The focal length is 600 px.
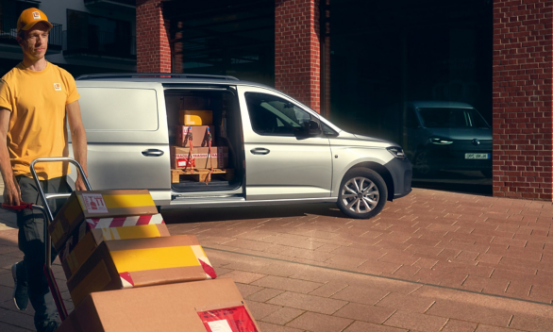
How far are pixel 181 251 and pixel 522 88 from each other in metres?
8.82

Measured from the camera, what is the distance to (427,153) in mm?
11696

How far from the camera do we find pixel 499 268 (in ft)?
18.8

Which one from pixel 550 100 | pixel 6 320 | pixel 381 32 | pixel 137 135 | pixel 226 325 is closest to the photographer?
pixel 226 325

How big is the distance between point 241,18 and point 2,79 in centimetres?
1102

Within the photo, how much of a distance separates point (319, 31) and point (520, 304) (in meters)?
9.14

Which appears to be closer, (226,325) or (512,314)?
(226,325)

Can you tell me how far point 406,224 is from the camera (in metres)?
8.07

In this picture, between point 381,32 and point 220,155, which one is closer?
point 220,155

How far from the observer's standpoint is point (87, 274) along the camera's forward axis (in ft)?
8.62

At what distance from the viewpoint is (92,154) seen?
7.17 m

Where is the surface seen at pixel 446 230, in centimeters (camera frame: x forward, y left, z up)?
(762, -215, -82)

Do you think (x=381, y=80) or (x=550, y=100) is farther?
(x=381, y=80)

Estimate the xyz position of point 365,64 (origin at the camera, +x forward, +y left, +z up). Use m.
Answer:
(12.45, -1.84, 2.09)

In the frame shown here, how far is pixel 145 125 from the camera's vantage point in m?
7.45

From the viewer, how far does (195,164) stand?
8000mm

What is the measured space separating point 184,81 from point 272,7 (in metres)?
6.24

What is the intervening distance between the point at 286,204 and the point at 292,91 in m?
5.26

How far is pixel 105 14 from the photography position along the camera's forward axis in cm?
3528

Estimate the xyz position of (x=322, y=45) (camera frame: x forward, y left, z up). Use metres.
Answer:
(12.87, -0.97, 2.57)

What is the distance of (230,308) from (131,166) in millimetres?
5077

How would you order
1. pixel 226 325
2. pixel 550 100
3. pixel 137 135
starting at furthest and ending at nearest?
pixel 550 100
pixel 137 135
pixel 226 325

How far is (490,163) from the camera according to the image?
1082cm
